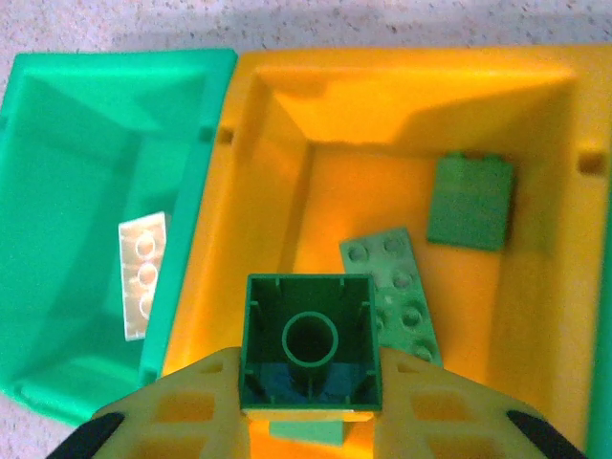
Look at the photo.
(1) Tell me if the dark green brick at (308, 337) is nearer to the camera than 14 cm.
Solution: Yes
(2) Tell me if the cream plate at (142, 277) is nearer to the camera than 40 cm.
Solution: Yes
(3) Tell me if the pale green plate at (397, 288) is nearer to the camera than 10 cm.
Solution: No
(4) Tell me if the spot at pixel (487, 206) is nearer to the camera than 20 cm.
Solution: Yes
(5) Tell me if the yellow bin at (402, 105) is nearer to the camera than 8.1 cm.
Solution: No
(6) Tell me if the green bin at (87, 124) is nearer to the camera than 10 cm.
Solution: No
